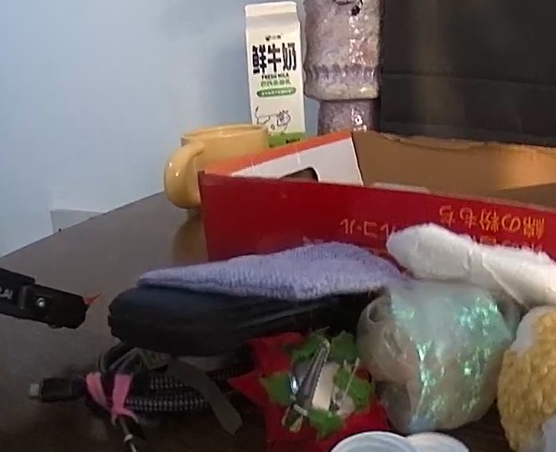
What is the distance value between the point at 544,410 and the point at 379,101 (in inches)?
24.84

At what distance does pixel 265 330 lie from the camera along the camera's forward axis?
219mm

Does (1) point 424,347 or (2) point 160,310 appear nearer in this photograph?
(1) point 424,347

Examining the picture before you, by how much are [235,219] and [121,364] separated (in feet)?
0.547

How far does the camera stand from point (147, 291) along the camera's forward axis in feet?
0.789

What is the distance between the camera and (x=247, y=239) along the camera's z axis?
15.61 inches

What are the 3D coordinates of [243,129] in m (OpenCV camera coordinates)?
(-0.042, -0.113, 0.656)

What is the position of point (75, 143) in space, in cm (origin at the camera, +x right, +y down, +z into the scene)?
(-48.8, -21.0, 130.6)

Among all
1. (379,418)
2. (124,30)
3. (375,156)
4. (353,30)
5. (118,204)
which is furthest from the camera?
(118,204)

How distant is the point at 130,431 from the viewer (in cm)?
21.9

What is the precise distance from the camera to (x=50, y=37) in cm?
127.3

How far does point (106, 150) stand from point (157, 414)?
1.087 m

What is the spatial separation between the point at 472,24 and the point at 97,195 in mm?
946

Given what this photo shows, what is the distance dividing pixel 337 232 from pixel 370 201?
32 mm

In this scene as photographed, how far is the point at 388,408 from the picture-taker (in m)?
0.209

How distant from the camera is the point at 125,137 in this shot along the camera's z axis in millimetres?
1201

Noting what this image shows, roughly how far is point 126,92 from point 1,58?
556 mm

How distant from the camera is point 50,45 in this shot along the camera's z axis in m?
1.282

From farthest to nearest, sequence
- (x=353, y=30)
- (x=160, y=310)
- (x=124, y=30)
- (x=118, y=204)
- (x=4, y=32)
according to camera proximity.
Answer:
(x=4, y=32), (x=118, y=204), (x=124, y=30), (x=353, y=30), (x=160, y=310)

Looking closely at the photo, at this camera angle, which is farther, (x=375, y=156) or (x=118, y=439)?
(x=375, y=156)

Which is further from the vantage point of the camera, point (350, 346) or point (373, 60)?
point (373, 60)

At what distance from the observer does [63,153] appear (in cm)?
134.8

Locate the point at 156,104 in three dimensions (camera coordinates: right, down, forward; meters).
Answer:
(-0.248, -0.249, 1.123)
